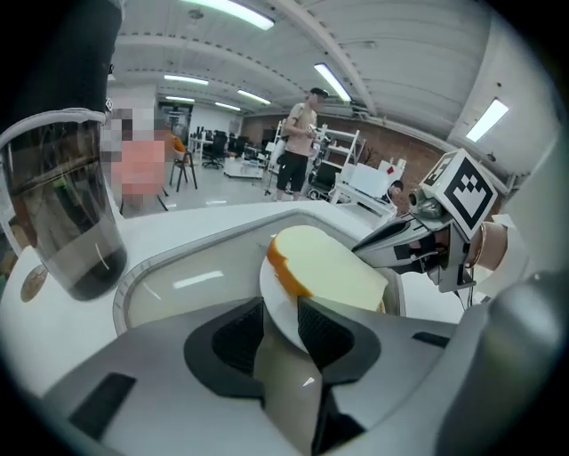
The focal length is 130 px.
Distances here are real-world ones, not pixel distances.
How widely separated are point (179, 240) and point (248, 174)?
3.676 metres

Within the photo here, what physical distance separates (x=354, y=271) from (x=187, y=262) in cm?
18.2

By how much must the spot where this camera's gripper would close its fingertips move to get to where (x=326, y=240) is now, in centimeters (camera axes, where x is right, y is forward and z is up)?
(4.8, 6.0, 3.8)

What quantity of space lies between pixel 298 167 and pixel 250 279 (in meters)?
1.982

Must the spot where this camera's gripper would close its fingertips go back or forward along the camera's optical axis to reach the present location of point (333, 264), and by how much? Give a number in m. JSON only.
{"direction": "forward", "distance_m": 0.027}

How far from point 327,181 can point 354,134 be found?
5.470 ft

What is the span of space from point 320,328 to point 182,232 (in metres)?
0.191

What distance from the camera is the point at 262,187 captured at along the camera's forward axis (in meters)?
3.170

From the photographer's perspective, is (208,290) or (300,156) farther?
(300,156)

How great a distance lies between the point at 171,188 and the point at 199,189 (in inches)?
19.83

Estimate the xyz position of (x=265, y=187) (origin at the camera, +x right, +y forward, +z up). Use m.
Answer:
(-0.446, 3.226, 1.037)

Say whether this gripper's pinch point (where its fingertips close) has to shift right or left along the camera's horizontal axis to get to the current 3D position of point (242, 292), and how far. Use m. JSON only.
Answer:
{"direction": "left", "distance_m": 0.047}

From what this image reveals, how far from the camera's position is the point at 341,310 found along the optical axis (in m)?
0.074

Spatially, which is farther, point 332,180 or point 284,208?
point 332,180

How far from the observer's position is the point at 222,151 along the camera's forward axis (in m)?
3.802

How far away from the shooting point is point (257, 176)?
11.804 ft

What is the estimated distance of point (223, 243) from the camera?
166 millimetres

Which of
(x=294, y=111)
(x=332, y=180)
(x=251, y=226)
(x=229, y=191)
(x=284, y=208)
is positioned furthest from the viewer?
(x=332, y=180)

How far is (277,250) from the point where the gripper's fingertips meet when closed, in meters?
0.042

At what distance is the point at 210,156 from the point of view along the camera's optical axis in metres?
3.730

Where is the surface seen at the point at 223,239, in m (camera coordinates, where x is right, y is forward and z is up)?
(-0.079, 0.169, -0.013)

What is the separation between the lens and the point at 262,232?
0.211 m

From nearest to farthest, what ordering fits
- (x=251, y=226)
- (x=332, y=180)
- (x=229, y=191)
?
1. (x=251, y=226)
2. (x=229, y=191)
3. (x=332, y=180)

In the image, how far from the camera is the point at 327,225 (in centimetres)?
30.7

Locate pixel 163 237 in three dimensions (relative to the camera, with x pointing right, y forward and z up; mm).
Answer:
(-154, 138, -10)

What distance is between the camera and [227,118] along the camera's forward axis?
184.23 inches

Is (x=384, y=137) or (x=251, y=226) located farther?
(x=384, y=137)
